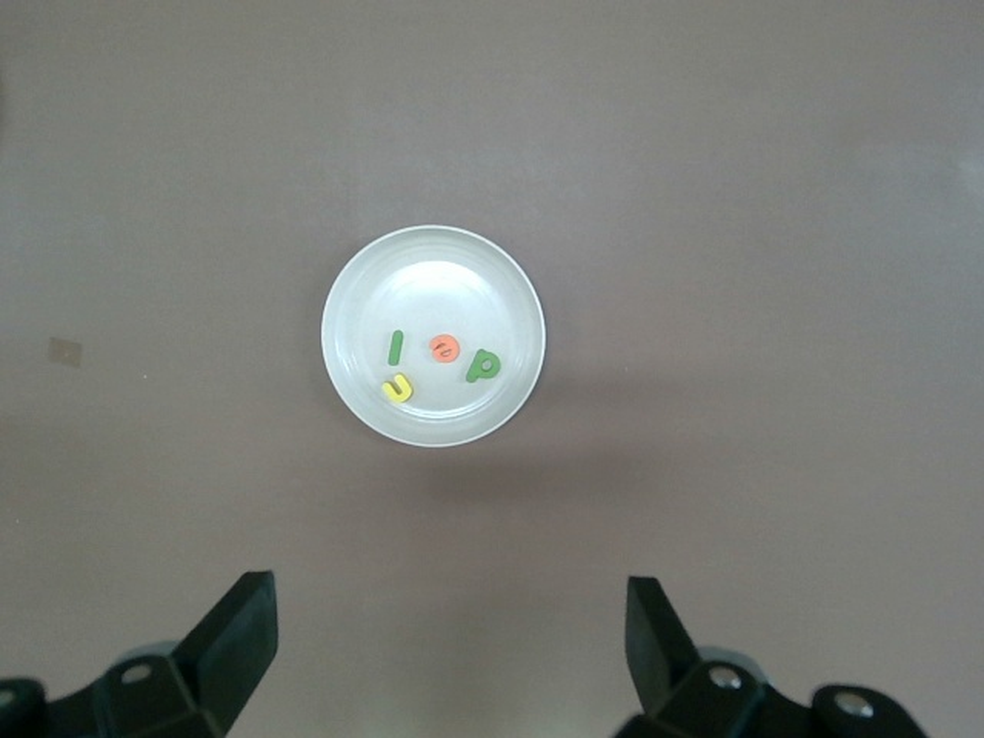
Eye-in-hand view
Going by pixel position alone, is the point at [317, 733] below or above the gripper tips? The point at [317, 733] appears below the gripper tips in the photo.
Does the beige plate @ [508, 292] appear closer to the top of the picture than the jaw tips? Yes.
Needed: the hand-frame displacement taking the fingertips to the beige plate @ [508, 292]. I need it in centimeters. That's 3 cm right, 9 cm up and 39 cm forward.
